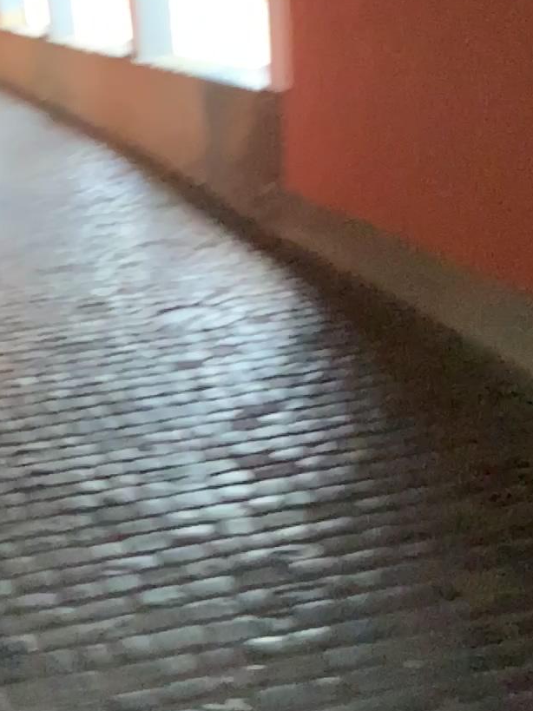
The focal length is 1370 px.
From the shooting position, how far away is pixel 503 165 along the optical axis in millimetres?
4177

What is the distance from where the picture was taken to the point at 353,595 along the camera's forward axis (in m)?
2.87

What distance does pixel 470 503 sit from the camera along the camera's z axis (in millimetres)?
3281

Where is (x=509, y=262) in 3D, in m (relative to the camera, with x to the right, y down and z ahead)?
(0.74, -0.28, 4.24)

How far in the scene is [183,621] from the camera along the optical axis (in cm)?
279

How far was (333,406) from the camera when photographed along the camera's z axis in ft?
13.0

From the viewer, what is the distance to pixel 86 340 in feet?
15.3

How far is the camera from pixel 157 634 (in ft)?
8.99

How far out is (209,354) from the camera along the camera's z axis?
4.46m

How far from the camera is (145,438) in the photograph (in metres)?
3.75
